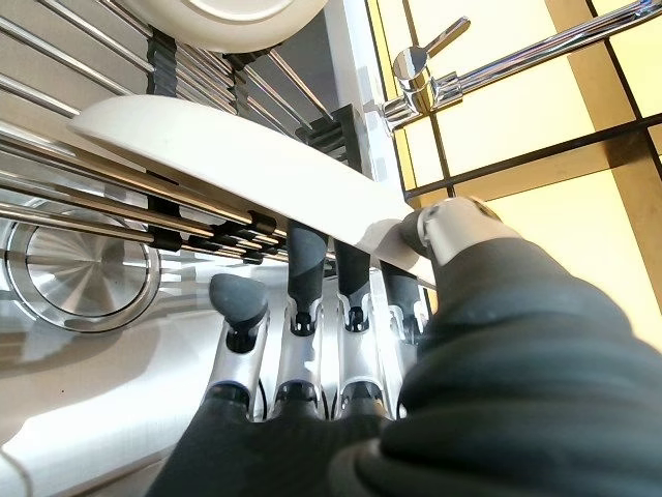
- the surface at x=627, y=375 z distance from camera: 0.039 meters
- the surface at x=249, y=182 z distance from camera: 0.083 meters
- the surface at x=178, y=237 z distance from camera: 0.196 meters
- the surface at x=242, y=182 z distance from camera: 0.083 meters
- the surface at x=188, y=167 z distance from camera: 0.081 meters
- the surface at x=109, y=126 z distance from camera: 0.088 meters
